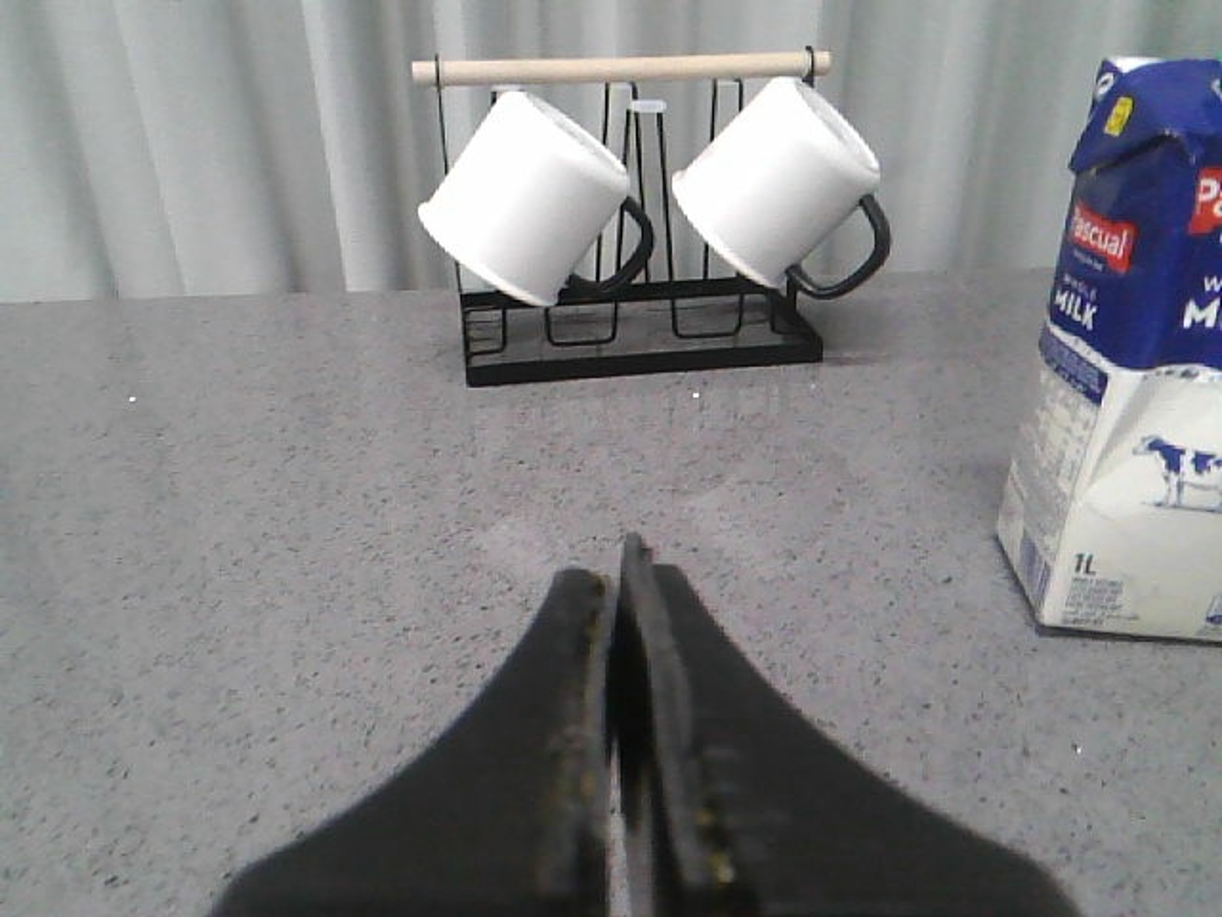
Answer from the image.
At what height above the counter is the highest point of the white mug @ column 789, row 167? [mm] 163 mm.
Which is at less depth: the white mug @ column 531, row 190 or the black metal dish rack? The white mug.
